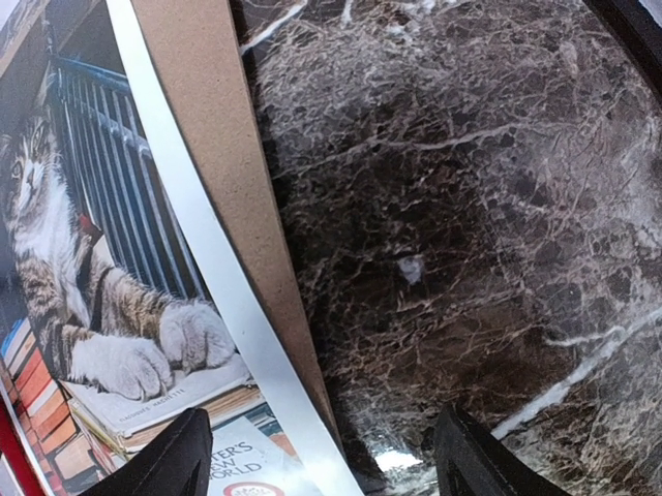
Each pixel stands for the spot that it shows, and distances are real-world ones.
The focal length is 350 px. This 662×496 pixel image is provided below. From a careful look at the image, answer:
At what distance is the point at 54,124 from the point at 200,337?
16.1cm

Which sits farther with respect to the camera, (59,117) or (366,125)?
(59,117)

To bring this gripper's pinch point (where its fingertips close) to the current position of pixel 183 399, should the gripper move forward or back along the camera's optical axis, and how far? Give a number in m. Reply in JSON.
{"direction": "forward", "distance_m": 0.033}

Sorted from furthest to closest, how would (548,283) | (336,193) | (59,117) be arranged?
(59,117)
(336,193)
(548,283)

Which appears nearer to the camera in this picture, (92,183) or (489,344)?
(489,344)

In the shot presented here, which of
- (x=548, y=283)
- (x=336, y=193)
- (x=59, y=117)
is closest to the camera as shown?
(x=548, y=283)

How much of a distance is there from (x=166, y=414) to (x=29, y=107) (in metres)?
0.224

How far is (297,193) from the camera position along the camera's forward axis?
11.0 centimetres

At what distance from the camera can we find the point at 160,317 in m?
0.128

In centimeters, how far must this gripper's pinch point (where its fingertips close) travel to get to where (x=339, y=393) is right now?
1.5

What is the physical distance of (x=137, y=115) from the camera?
0.133m

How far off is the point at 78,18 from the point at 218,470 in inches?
10.66

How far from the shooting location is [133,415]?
138 millimetres

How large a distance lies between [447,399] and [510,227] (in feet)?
0.175

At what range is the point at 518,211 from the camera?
88mm

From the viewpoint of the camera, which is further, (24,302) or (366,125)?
(24,302)

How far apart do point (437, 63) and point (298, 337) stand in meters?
0.095

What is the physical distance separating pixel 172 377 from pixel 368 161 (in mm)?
110

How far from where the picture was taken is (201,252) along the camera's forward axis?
11.9 cm

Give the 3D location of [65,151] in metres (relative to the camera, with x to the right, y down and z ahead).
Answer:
(-0.139, -0.053, 0.153)

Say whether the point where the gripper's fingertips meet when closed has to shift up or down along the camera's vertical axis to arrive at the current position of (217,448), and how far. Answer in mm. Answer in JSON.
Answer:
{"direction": "down", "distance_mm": 28}

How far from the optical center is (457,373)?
0.309 ft

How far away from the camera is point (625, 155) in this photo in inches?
2.96

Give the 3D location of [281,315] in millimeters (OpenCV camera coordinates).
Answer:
(-13, 21, 109)

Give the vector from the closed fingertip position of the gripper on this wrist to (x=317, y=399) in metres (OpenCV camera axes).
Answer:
(-0.002, -0.004, 0.012)

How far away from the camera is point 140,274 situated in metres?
0.131

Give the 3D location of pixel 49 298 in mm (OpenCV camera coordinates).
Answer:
(-157, 28, 161)
